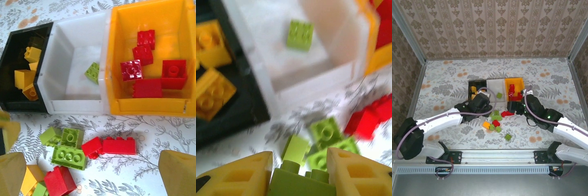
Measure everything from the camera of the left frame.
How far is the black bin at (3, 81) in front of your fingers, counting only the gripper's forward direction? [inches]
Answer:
10.0
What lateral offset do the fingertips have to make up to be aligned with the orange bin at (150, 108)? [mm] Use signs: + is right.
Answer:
87
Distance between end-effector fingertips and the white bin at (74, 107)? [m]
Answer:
0.187
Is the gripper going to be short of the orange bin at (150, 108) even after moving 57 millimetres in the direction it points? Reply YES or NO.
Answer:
YES.
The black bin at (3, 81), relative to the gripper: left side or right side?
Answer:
left
